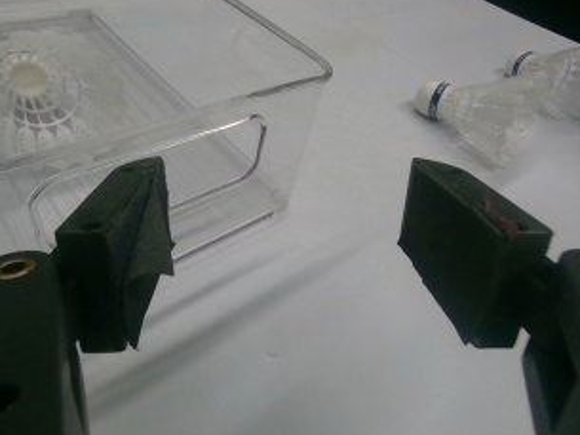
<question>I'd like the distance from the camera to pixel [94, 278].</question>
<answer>7.4 cm.</answer>
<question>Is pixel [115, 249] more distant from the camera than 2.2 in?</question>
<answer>Yes.</answer>
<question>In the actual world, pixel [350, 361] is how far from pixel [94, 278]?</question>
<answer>12.0 cm.</answer>
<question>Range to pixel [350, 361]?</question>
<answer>16.7 cm.</answer>
